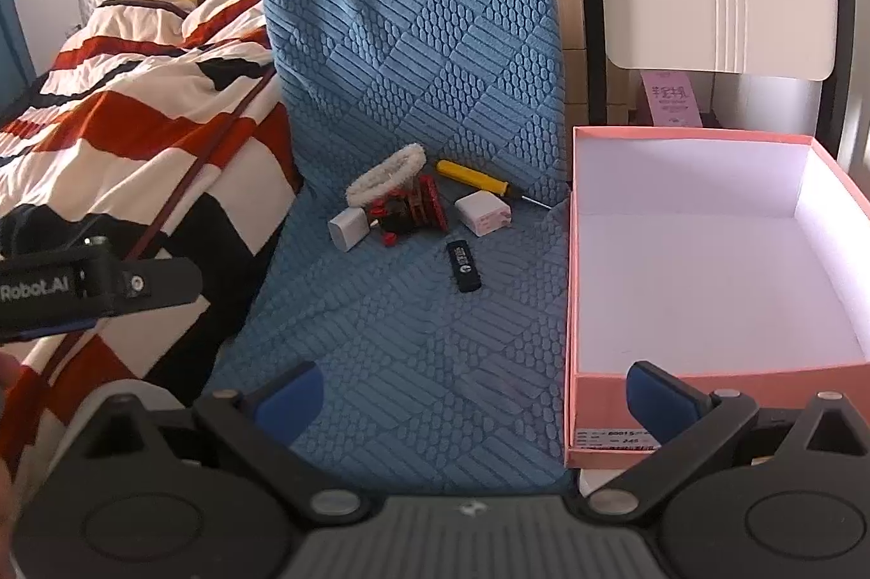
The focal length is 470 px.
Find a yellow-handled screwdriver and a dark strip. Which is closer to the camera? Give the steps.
Yellow-handled screwdriver: at (452, 170), depth ≈ 54.8 cm
Dark strip: at (125, 0), depth ≈ 90.8 cm
Depths: 54.8 < 90.8
Closer: yellow-handled screwdriver
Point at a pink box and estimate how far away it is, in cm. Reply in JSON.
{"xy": [731, 259], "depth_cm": 45.9}
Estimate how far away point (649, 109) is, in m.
1.203
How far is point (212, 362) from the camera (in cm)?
48.4
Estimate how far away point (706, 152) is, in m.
0.466
